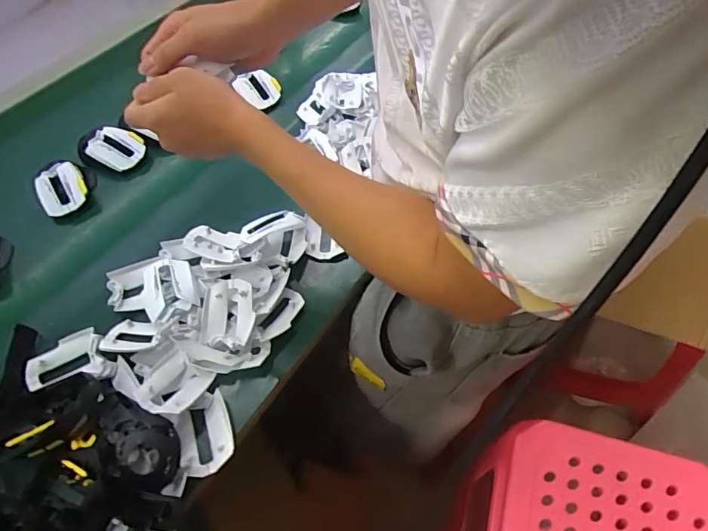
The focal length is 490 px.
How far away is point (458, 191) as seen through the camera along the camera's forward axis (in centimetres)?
25.3

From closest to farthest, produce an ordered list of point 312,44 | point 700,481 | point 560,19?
point 560,19 < point 700,481 < point 312,44

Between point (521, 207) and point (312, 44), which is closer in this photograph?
point (521, 207)

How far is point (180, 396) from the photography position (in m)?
0.485

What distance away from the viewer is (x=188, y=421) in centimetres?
48.6

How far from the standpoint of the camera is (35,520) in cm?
43.7

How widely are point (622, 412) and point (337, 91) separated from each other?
37.24 inches

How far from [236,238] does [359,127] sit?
242mm

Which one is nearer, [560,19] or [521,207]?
[560,19]

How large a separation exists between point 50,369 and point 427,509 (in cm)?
85.4

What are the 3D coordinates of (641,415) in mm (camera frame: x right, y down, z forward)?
(646, 339, 1091)

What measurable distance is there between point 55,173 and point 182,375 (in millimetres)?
369

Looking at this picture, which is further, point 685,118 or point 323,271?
point 323,271

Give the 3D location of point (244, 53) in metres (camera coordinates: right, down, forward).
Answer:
(-0.096, -0.185, 0.423)

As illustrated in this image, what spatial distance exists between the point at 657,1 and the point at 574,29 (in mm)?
22

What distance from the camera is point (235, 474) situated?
0.583m

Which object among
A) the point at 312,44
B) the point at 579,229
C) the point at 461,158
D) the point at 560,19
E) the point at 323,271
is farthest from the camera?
the point at 312,44

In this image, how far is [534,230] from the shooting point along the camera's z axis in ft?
0.726

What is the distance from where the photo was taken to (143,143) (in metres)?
0.719

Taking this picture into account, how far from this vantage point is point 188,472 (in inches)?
18.05

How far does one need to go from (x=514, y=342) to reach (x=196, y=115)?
362 mm

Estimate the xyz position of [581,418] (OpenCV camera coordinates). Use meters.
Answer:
(0.527, 0.354, 1.123)

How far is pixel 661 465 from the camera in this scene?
2.188 feet
